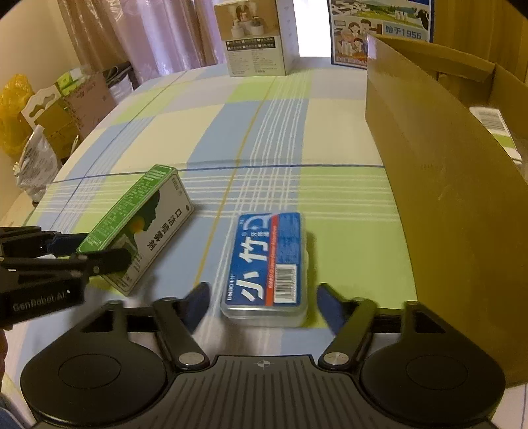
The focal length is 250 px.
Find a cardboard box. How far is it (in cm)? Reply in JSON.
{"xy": [257, 30], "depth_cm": 37.1}
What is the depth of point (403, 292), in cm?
16.4
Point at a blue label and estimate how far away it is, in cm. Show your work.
Location: (264, 271)
Edge pixels: (231, 257), (301, 260)
Span in pixels = √((301 - 231)² + (260 - 257)²) = 70 px
True span ≈ 4.3 cm
Distance = focal length × true span / span in pixels = 250 × 4.3 / 70 = 15.4 cm
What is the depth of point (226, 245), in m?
0.218
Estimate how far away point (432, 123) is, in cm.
11.5
